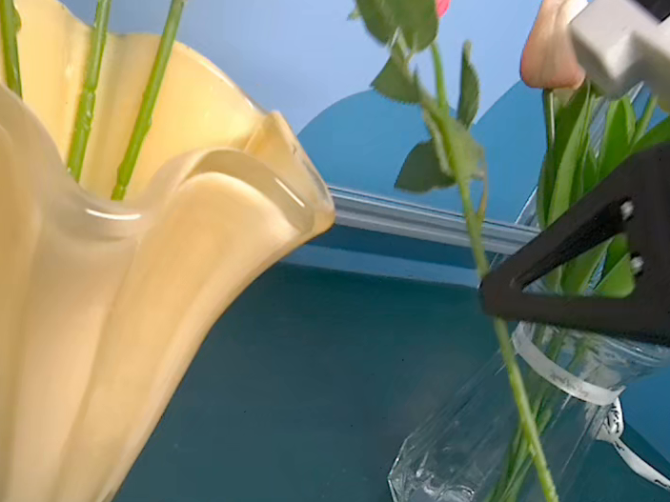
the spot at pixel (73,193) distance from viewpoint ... 0.135 meters
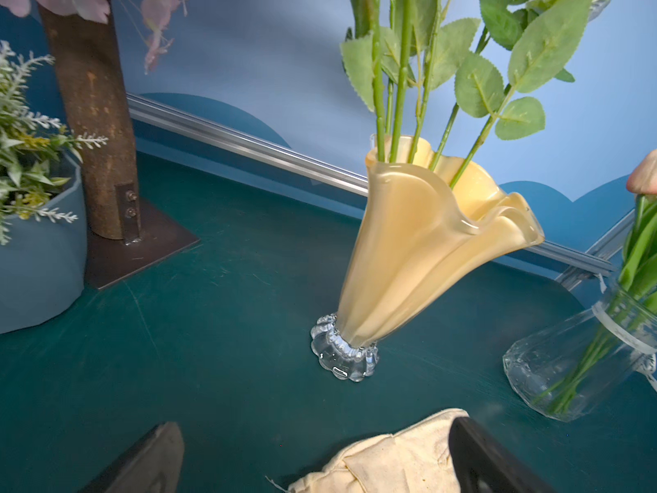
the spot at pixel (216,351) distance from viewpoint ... 0.271 meters
